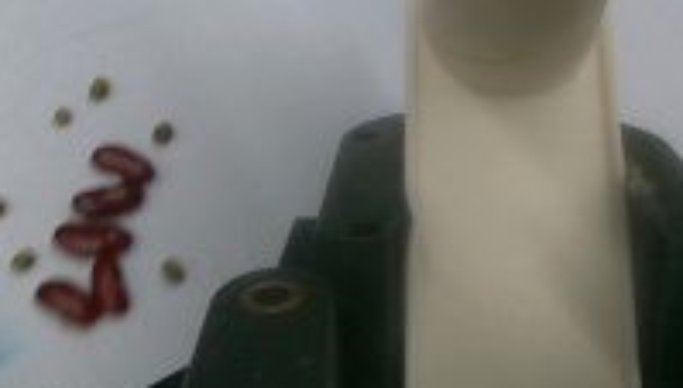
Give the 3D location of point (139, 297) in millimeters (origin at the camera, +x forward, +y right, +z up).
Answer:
(188, -48, -24)

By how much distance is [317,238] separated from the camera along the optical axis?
0.267ft

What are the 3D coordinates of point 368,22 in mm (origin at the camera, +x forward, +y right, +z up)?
(241, 9, 56)

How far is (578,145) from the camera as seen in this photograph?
3.57 inches

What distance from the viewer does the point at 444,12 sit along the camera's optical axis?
92 millimetres

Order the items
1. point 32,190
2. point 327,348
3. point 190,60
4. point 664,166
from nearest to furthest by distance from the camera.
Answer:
point 327,348
point 664,166
point 32,190
point 190,60

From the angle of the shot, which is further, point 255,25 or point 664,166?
point 255,25

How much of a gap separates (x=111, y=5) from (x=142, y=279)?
0.085 meters

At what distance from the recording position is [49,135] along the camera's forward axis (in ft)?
0.662

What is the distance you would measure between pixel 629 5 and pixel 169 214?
18.6cm

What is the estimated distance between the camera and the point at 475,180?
0.091 metres

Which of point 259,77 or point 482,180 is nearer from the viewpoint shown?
point 482,180

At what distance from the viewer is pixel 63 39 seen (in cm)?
21.5

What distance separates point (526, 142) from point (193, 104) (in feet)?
0.458

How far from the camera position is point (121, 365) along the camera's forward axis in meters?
0.180

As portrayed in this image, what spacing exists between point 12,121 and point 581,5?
161 mm

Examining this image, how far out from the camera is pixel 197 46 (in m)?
0.223

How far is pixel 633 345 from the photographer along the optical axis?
81 mm

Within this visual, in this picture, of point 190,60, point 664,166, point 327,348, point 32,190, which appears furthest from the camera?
point 190,60

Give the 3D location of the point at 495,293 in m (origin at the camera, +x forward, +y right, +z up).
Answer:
(0.085, 0.018, -0.011)

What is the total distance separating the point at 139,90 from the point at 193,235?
4.6cm

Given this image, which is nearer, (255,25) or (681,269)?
(681,269)

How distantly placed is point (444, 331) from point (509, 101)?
3.1cm
